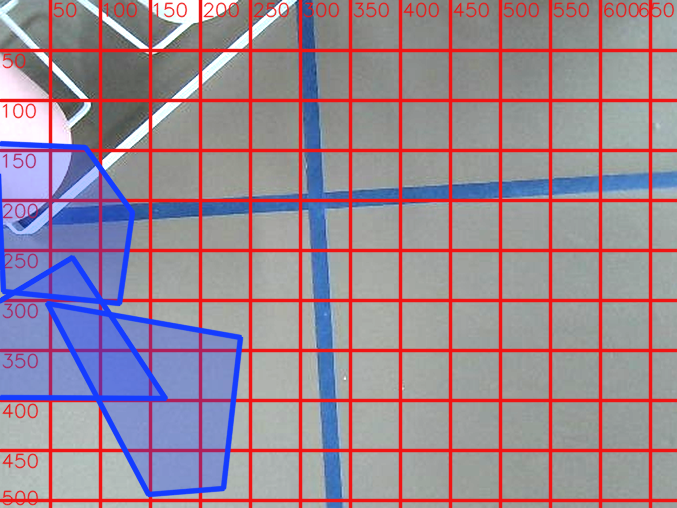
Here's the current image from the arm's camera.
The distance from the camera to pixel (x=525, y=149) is 0.37 m.
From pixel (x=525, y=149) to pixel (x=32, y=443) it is 0.34 m.
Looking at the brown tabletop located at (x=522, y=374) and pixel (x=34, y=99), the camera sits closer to pixel (x=34, y=99).
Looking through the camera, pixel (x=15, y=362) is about 0.36 m away.
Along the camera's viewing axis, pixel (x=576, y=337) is 0.38 m out.
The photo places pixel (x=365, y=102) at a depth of 0.37 m.
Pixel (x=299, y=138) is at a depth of 0.37 m.
